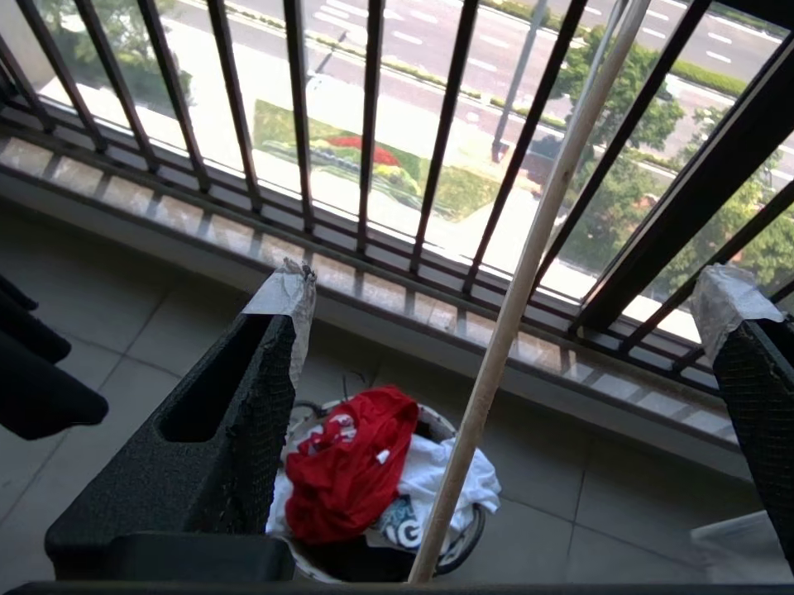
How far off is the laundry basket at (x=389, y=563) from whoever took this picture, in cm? 92.0 centimeters
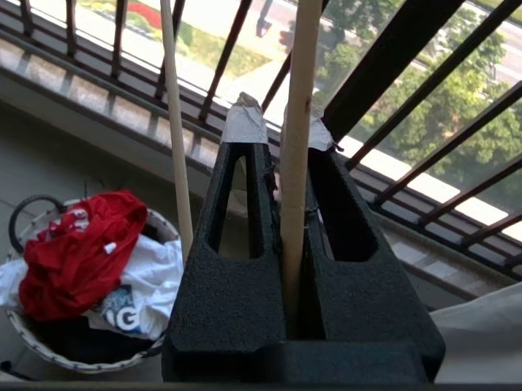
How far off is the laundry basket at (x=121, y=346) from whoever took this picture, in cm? 91.9 centimeters
